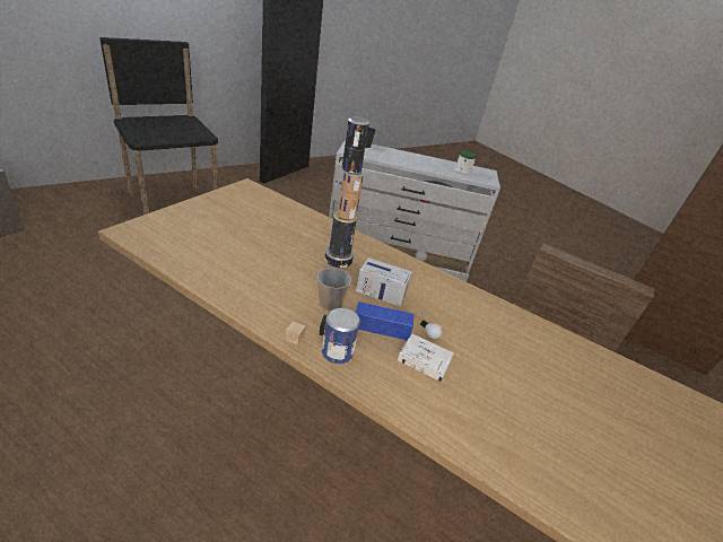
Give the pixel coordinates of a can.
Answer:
(350, 195)

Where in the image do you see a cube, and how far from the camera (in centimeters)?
(295, 332), 98.0 centimeters

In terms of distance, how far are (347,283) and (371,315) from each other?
118 millimetres

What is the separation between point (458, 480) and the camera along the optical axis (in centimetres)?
143.2

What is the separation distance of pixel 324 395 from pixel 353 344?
0.754m

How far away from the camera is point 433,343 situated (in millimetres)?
1029

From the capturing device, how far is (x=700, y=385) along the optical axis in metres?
2.000

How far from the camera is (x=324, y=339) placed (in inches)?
37.34

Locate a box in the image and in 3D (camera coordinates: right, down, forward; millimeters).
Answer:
(383, 281), at (59, 29, 1143)

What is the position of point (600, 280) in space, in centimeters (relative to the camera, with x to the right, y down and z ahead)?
(109.5, 4.4, 196.5)

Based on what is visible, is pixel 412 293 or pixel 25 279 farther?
pixel 25 279

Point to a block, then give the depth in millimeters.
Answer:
(384, 321), 1040 millimeters

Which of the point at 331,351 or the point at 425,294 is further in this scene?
the point at 425,294

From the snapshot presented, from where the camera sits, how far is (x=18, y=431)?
1.335 metres

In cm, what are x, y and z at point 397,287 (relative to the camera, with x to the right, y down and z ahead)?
(9.4, 4.3, 113.7)

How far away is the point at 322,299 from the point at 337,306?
43 millimetres

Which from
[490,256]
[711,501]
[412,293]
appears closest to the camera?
[711,501]

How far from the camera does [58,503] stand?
3.916 ft

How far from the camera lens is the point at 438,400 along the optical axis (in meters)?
0.930

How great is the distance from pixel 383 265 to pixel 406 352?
0.920 feet

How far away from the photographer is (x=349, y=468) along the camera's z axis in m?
1.408
